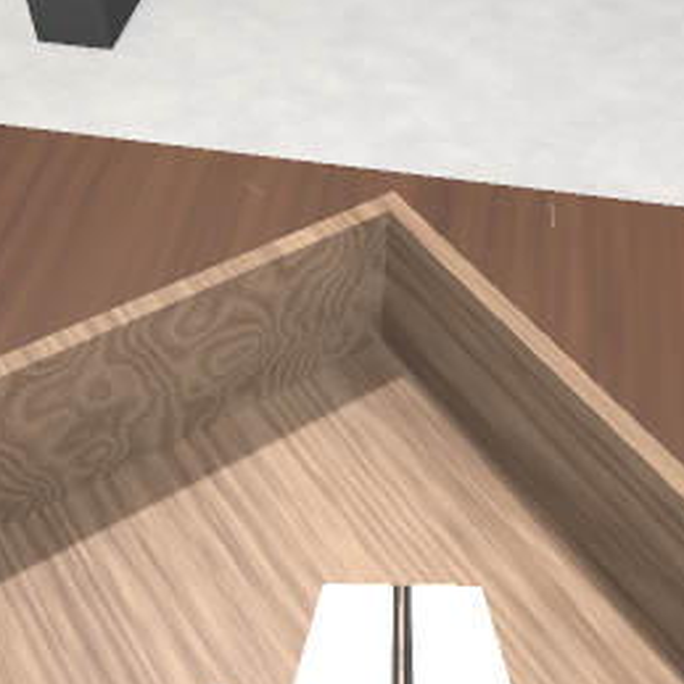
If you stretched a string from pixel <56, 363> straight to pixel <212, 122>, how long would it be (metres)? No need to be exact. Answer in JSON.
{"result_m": 1.2}
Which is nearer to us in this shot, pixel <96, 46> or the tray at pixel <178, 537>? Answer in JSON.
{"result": "tray at pixel <178, 537>"}
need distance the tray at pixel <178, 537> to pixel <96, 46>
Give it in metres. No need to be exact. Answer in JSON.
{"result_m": 1.4}
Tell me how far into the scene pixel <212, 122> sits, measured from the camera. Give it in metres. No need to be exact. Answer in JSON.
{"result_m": 1.3}
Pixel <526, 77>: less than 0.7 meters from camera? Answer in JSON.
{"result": false}
